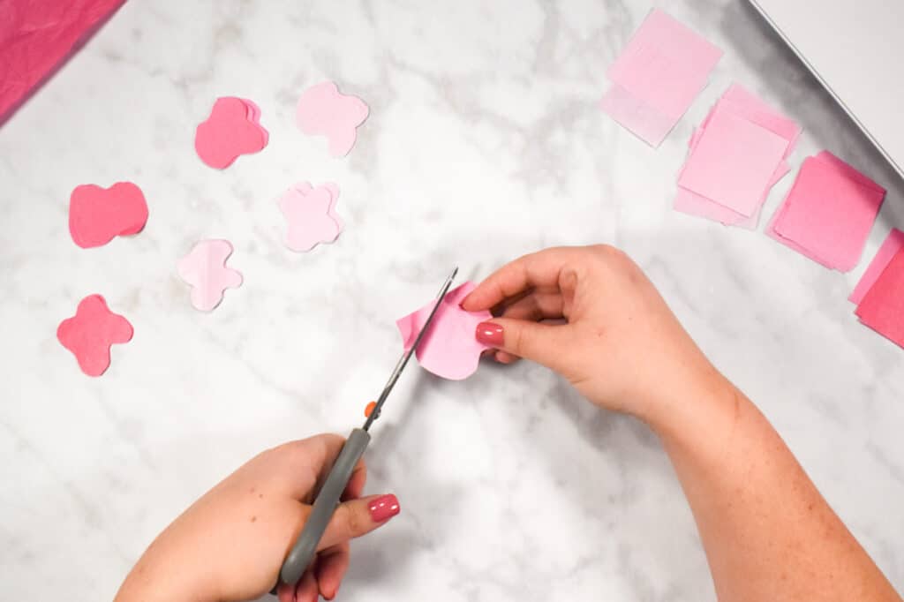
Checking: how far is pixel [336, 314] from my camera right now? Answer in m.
0.598 m from the camera.
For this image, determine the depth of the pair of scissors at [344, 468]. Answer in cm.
Around 49.6 cm.
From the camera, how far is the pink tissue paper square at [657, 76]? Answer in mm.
I'd estimate 629 mm.
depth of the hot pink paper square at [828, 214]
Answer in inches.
Approximately 24.3 in.
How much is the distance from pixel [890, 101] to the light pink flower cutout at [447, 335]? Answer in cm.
Looks like 30.0 cm.
